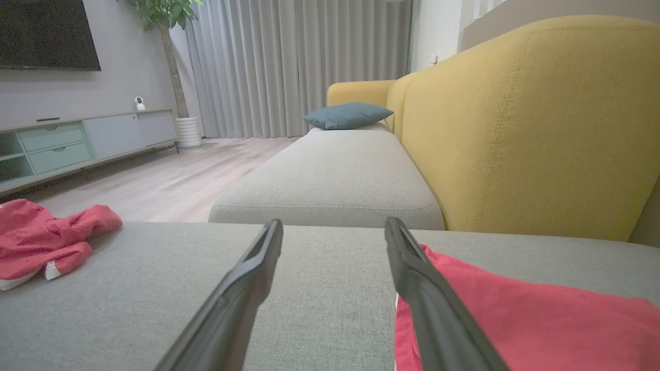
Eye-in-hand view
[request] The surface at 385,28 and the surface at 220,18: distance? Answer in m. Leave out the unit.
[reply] 2.15
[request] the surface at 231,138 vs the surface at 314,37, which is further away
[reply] surface at 231,138
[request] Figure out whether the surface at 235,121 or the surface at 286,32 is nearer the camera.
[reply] surface at 286,32
